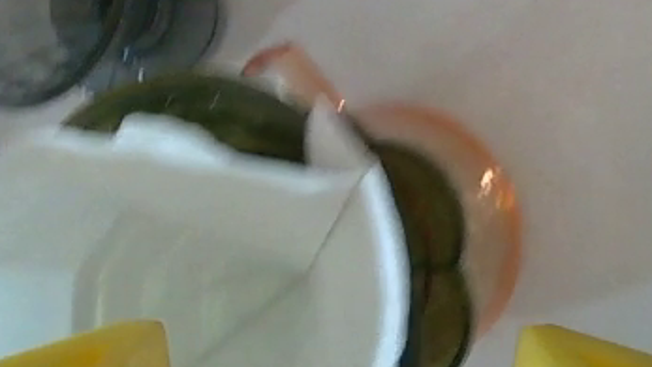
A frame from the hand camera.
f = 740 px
If your gaze crosses the photo side to side and lands on the coffee filter earlier than the dripper, which edge is it heading toward, left or right?
=> Right.
Project the centers of the coffee filter and the dripper onto the image's horizontal axis. Which end of the resulting interval, right or left, comes from the coffee filter?
=> Left.
